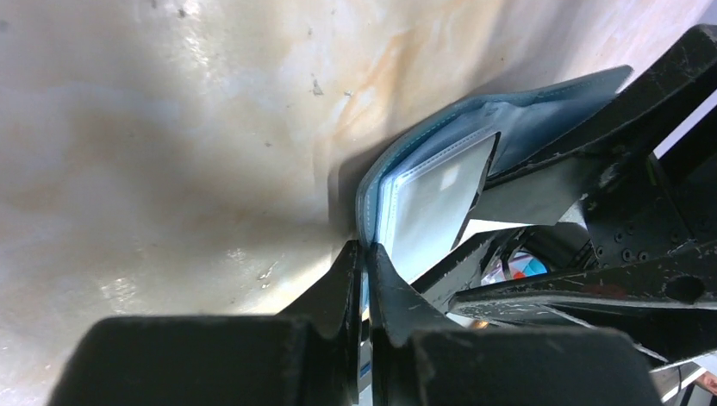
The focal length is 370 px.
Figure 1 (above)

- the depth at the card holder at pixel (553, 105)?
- 16.7cm
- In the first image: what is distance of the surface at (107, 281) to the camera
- 8.4cm
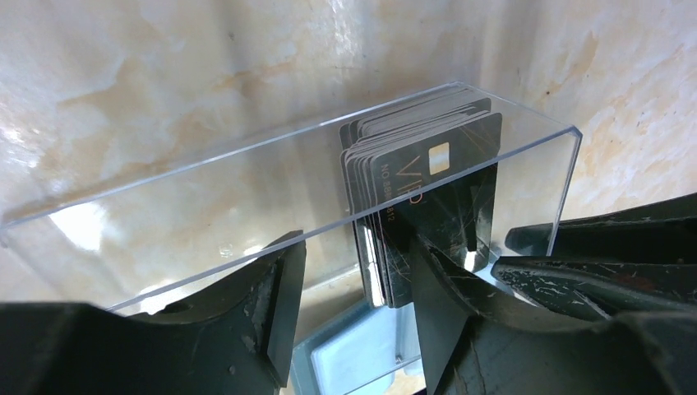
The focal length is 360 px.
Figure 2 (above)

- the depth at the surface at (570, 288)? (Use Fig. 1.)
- 13.2cm
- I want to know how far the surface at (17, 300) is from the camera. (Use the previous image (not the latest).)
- 7.2cm
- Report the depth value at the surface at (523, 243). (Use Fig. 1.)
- 43.3cm
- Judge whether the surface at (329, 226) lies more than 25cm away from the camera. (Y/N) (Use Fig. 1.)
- N
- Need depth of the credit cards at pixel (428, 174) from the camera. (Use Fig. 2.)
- 13.2cm
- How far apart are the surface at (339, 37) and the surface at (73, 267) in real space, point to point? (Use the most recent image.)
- 13.7cm
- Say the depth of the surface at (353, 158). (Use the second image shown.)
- 13.0cm
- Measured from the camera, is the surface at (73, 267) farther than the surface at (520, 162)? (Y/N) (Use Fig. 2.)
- N
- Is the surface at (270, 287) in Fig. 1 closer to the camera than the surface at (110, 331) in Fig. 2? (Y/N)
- N
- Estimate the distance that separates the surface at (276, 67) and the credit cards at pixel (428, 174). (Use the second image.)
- 6.8cm
